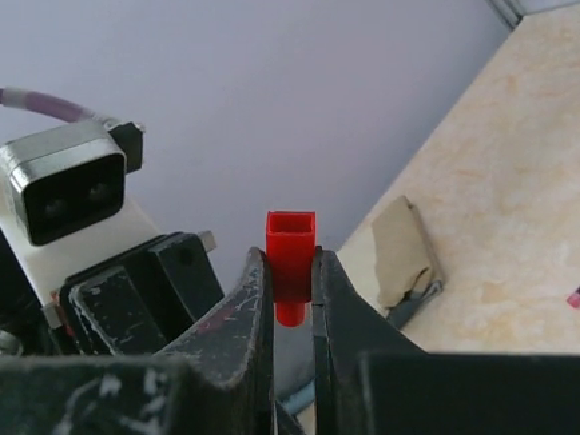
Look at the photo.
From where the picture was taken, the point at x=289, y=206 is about 33.1 in away.
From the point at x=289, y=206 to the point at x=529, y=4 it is 21.3 in.
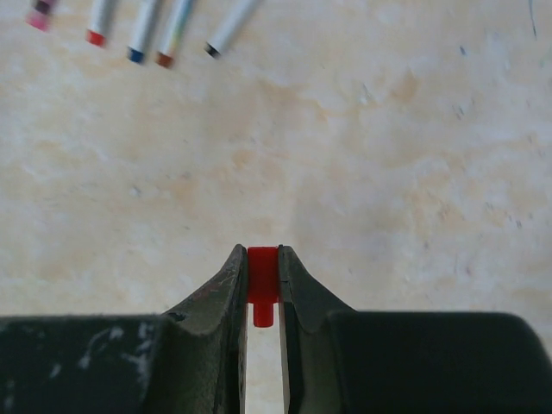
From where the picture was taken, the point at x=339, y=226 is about 8.7 in away.
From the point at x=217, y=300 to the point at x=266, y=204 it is 5.7 in.
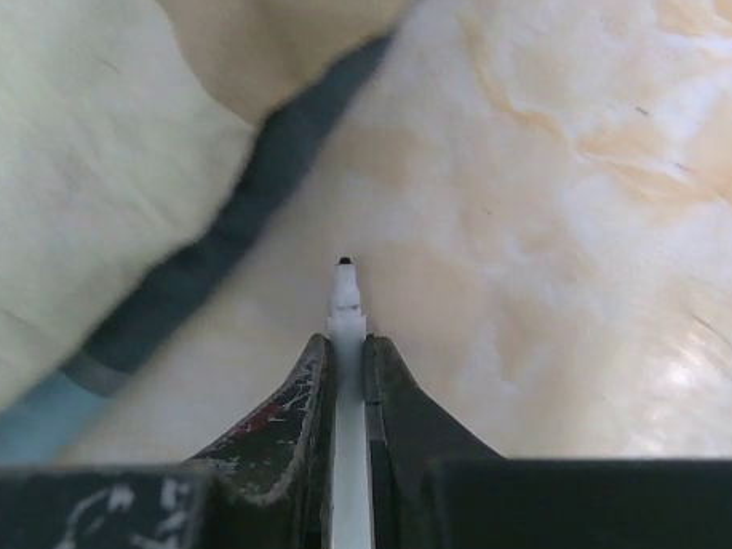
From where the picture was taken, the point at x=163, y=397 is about 6.2 in away.
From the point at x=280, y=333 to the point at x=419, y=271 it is 1.5 in.
